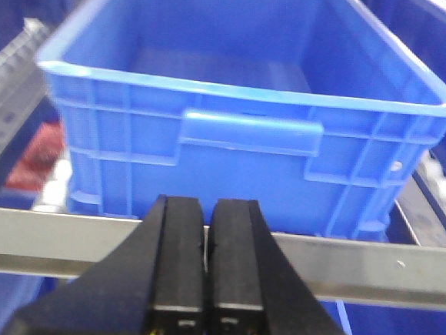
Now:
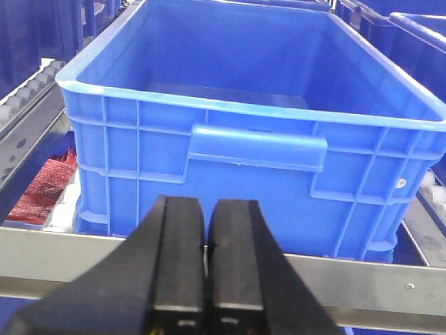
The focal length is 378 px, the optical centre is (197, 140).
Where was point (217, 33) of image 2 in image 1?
out of view
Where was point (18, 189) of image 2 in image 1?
[8, 164]
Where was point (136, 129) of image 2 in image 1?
[125, 113]
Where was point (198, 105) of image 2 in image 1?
[189, 88]
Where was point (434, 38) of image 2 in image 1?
[436, 6]
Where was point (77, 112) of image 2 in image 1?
[63, 94]
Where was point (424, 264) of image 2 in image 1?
[415, 243]
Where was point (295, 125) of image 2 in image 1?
[291, 109]
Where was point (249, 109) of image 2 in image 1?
[243, 93]
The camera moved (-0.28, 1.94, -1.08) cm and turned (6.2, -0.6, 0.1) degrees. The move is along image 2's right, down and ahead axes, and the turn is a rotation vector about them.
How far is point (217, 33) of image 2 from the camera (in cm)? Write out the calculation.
Same point in image 1: out of view, so can't triangulate
Estimated depth ≈ 64.1 cm
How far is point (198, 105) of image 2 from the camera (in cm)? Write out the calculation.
Same point in image 1: (189, 88)
Lens distortion: small
With the camera's turn undone = (189, 88) rotated by (-6.2, 0.6, -0.1) degrees = (193, 129)
Shift in y = 129 − 105 = 24 px
Pixels from centre = 129 − 140 = -11 px
Depth = (focal length × move down − pixels from centre × move ahead) ÷ shift = (378 × 1.94 − (-11) × (-1.08)) ÷ 24 = (733.32 − 11.88) ÷ 24 = 721.44 ÷ 24 = 30.1 cm
